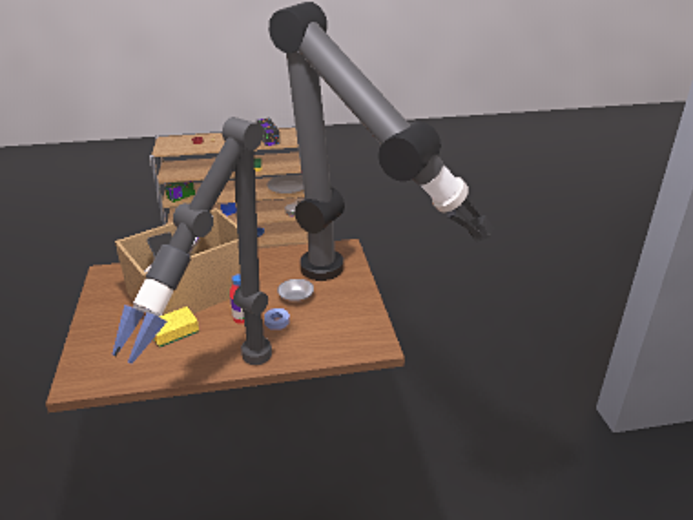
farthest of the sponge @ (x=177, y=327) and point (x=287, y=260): point (x=287, y=260)
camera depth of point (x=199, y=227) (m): 1.18
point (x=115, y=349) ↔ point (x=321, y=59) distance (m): 0.76
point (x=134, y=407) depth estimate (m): 2.41
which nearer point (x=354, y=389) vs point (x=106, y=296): point (x=106, y=296)
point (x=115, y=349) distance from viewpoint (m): 1.14
